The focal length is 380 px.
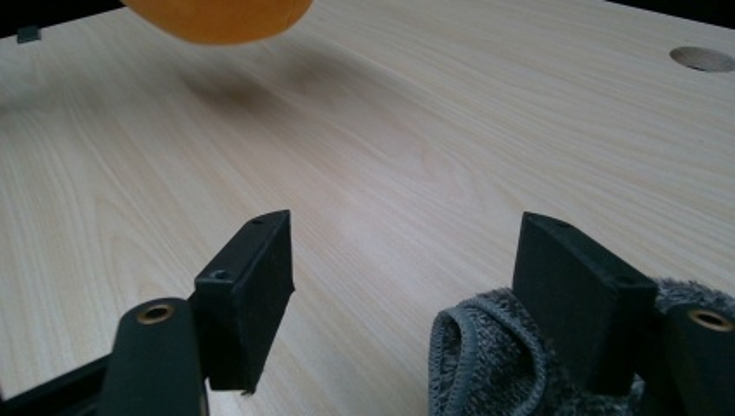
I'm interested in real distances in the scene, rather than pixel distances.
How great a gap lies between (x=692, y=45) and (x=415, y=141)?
29.6 centimetres

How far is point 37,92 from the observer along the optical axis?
13.07 inches

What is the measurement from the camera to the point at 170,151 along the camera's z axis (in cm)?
26.5

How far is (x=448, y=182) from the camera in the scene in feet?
0.758

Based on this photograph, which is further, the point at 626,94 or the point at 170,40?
the point at 170,40

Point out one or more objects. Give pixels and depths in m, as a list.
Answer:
- cloth [486,364]: 0.111 m

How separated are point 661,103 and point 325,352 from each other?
0.997ft

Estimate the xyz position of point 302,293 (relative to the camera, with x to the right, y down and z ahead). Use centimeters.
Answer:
(-3.1, 4.2, 18.2)

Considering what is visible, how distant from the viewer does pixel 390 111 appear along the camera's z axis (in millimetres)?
288

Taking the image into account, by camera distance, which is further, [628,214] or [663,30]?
[663,30]

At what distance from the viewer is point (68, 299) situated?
0.608 ft

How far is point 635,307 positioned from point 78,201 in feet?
0.928

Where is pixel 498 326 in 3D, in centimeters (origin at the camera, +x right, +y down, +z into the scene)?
(3.6, 3.2, 10.2)

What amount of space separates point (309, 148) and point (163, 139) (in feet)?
0.364

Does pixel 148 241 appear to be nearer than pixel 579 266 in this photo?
No

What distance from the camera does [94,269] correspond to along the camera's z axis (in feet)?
0.646

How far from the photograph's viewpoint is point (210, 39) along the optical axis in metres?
0.257

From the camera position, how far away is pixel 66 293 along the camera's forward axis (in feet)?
0.615
